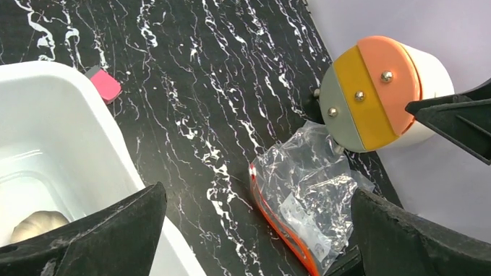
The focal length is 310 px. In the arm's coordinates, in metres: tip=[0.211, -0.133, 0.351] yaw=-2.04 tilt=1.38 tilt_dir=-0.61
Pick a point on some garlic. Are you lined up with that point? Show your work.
Garlic: at (43, 221)
Going straight down, the gripper lands at: (103, 261)
Offset right in the image ≈ -0.077 m
Offset up in the image ≈ 0.035 m
Image right, in the arm's axes = (cos(yaw), sin(yaw)) = (cos(-2.04), sin(-2.04)) = (-0.452, -0.892)
Image up, in the arm's axes = (-sin(yaw), cos(yaw)) = (0.892, -0.452)
Move = offset right × image right + offset up × image up = -0.077 × (-0.452, -0.892) + 0.035 × (0.892, -0.452) = (0.066, 0.053) m
Target = tip + move = (0.211, -0.133) + (0.066, 0.053) = (0.277, -0.080) m
Length of the move = √(0.066² + 0.053²) = 0.085 m
Lined up (within 0.02 m)? 0.085 ≥ 0.02, so no
